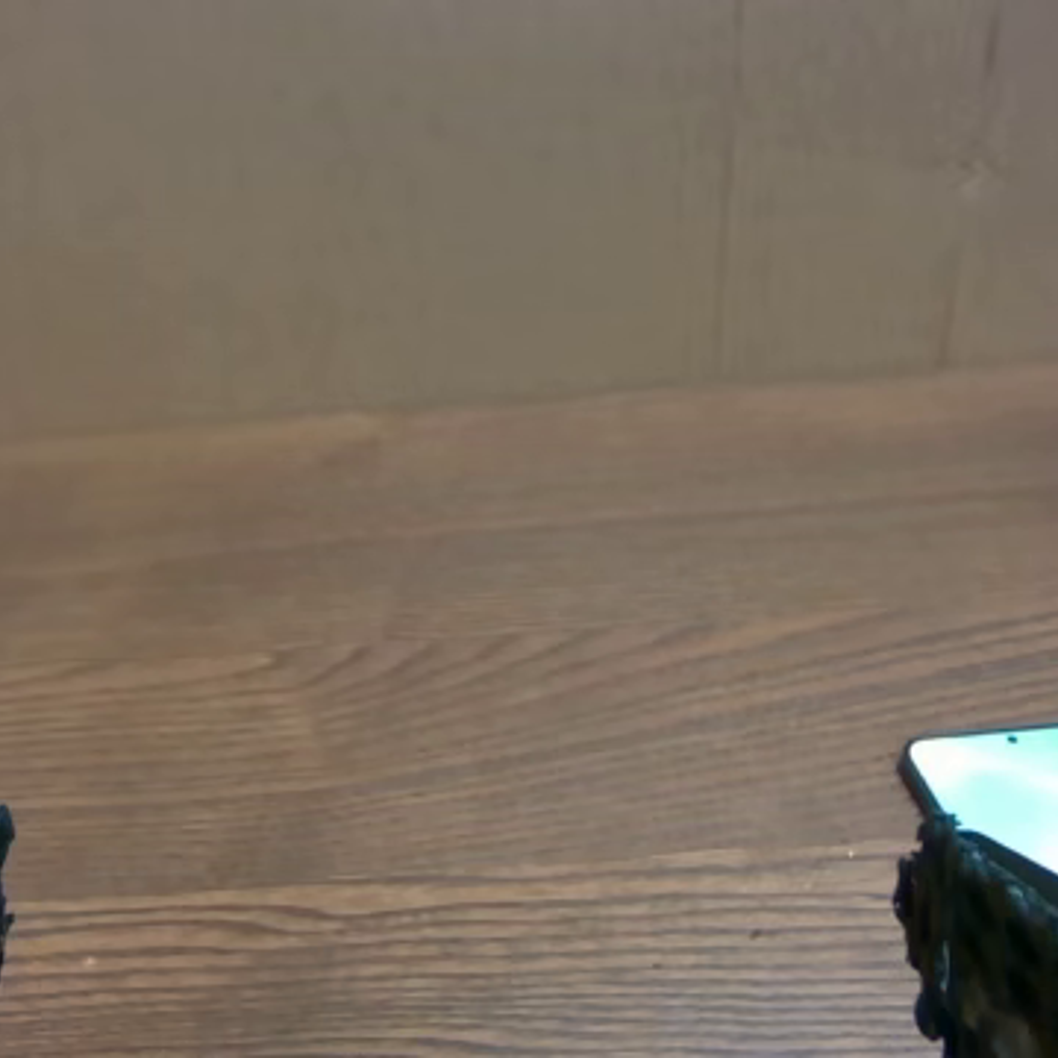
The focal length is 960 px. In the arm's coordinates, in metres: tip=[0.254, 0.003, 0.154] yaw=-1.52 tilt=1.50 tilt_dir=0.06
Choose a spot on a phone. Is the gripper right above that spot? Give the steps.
Phone: pixel (1056, 789)
Going straight down, the gripper lands: below the picture
Offset right in the picture ≈ 0.176 m
Offset up in the picture ≈ 0.152 m
Picture right, in the arm's axes = (cos(yaw), sin(yaw)) = (cos(-1.52), sin(-1.52)) = (0.051, -0.999)
Picture up, in the arm's axes = (-sin(yaw), cos(yaw)) = (0.999, 0.051)
Move = offset right × picture right + offset up × picture up = 0.176 × (0.051, -0.999) + 0.152 × (0.999, 0.051) = (0.161, -0.168) m
New position = tip + move = (0.254, 0.003) + (0.161, -0.168) = (0.415, -0.165) m
Distance to move = √(0.161² + (-0.168)²) = 0.233 m
Lined up (within 0.02 m)? 0.233 ≥ 0.02, so no
